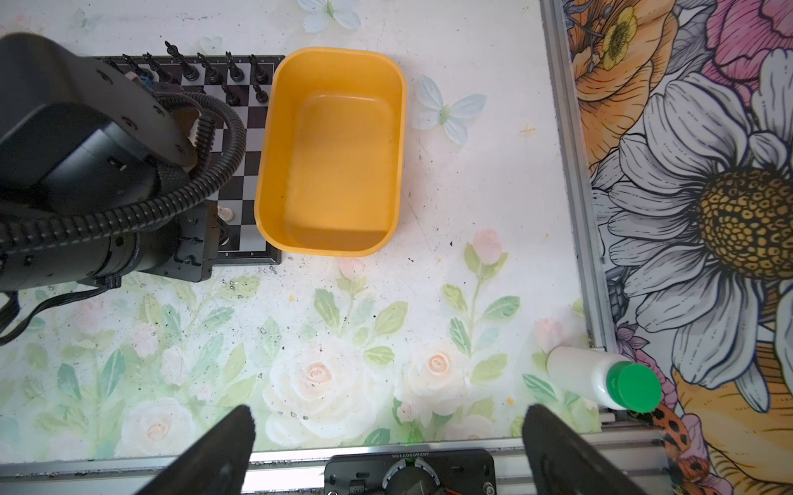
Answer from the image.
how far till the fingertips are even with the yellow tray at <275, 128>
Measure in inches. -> The yellow tray at <275, 128>: 12.3 inches.
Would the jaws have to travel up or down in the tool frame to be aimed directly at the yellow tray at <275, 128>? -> It's up.
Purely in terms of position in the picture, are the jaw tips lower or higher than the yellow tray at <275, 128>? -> The jaw tips are lower in the picture.
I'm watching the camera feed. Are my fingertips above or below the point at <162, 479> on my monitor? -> In the image, the fingertips are above the point at <162, 479>.
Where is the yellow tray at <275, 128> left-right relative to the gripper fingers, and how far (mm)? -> My estimate is 135 millimeters left.
